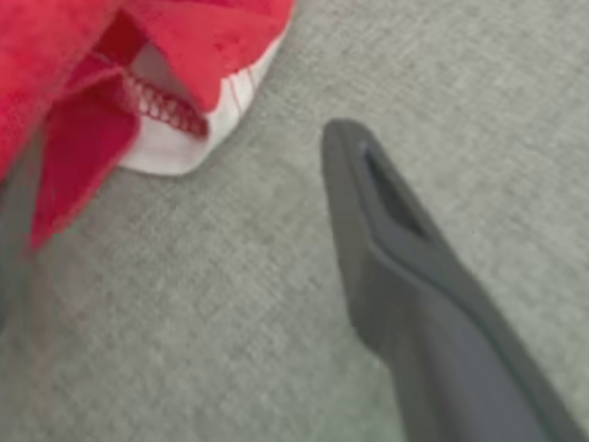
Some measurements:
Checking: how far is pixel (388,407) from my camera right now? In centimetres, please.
11.0 cm.
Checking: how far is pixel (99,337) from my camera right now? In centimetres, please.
10.9 cm.
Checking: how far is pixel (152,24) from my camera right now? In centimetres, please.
11.5 cm.
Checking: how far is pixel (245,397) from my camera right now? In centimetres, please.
10.8 cm.
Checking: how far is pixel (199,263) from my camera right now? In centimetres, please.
11.6 cm.
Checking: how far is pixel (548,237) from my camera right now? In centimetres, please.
12.7 cm.
